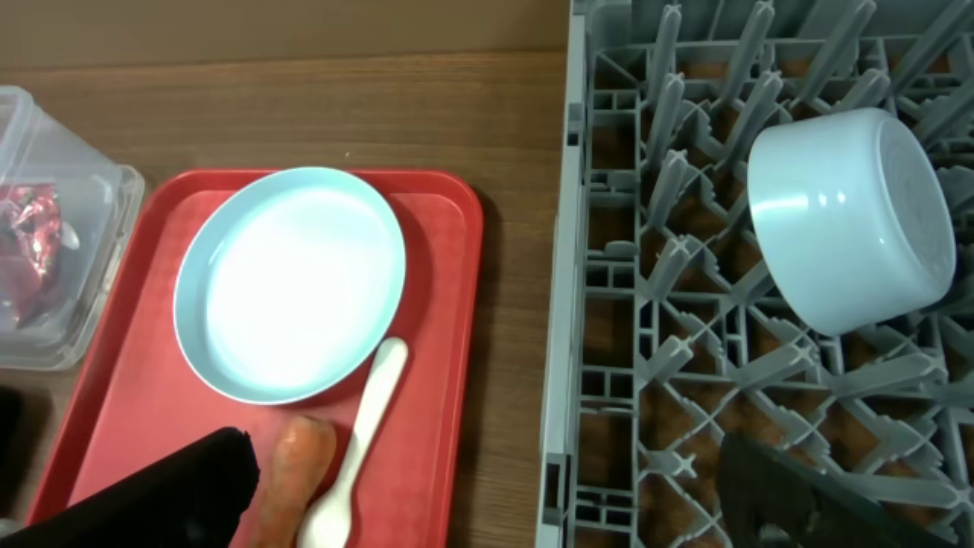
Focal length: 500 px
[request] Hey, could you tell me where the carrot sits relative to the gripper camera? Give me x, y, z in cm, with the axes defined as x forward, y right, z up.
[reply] (30.1, -10.7, -10.5)
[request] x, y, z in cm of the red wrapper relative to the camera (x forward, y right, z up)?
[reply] (36.9, -34.3, 5.3)
